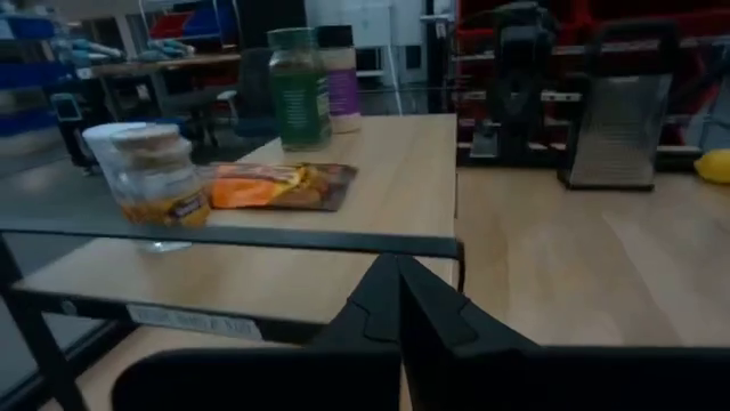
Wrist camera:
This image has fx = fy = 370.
Q1. Distance from the green-lidded jar at pixel (294, 64) to the dark lid at pixel (333, 34)?
A1. My estimate is 8.6 centimetres.

